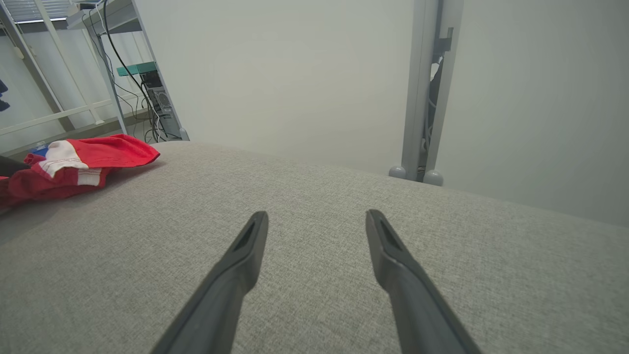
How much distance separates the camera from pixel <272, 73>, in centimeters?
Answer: 62.0 centimeters
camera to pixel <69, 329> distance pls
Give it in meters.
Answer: 0.138 meters
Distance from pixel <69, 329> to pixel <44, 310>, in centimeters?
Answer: 3.4 centimeters
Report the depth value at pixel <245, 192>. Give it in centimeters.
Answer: 25.9 centimeters
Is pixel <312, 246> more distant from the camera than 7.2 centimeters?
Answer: yes
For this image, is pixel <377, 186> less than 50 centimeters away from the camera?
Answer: yes
